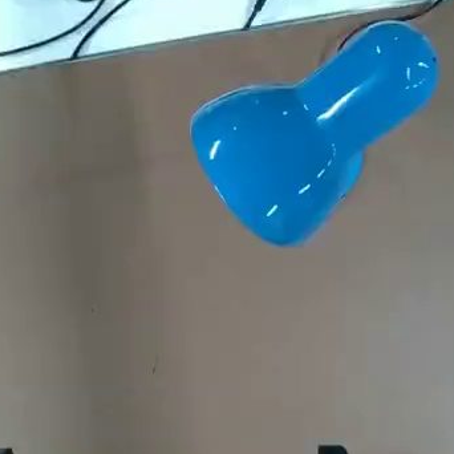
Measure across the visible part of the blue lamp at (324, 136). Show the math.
Actual span ≈ 13.2 cm
Edge pixels: (216, 191), (437, 81)
Apparent span = √((437 - 216)² + (191 - 81)²) = 247 px
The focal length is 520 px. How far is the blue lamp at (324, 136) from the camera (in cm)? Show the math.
Depth = focal length · actual span / apparent span = 520 · 13.2 / 247 = 27.8 cm
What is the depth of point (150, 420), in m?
0.60
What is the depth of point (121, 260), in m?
0.61
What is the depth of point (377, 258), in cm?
60.1
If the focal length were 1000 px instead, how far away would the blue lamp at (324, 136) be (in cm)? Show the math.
Depth = focal length · actual span / apparent span = 1000 · 13.2 / 247 = 53.4 cm
